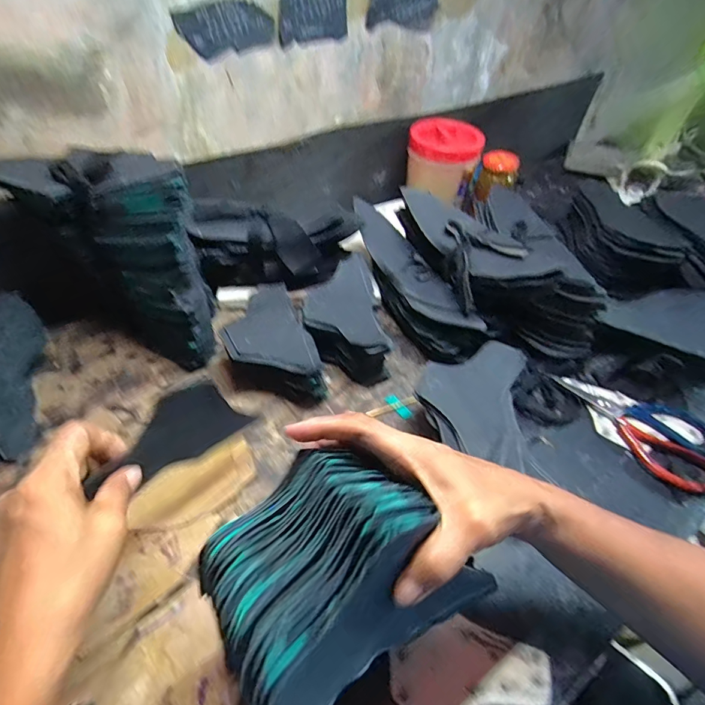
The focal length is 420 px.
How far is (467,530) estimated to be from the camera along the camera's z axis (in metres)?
0.217

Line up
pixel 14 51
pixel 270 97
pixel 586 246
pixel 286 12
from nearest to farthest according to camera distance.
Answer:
pixel 14 51 → pixel 286 12 → pixel 270 97 → pixel 586 246

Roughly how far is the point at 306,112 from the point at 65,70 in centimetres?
29.8

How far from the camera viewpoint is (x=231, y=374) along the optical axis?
1.631 feet

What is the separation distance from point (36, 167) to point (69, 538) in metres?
0.348

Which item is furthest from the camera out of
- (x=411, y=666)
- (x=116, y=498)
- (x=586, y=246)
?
(x=586, y=246)

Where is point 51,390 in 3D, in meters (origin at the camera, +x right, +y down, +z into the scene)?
(-0.339, 0.043, 0.468)

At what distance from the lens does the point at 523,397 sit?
0.483 metres

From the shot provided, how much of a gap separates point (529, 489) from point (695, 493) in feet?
0.883

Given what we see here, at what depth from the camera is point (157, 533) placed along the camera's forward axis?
36.2 centimetres

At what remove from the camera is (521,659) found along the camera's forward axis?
12.19 inches

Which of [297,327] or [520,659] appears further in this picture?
[297,327]

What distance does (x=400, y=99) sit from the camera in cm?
68.9

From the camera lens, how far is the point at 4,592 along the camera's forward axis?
199 millimetres

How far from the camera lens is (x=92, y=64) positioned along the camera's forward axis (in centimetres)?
44.7

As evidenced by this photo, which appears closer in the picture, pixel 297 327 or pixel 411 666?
pixel 411 666

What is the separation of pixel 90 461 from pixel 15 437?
0.213m

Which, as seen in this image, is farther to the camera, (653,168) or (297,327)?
(653,168)

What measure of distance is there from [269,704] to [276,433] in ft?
0.926

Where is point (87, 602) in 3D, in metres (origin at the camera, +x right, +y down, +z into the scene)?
(-0.136, 0.128, 0.214)

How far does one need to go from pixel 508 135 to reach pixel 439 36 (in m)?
0.430

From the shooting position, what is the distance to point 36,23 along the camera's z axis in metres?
0.406

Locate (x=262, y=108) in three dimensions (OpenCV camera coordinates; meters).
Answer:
(-0.124, -0.338, 0.577)
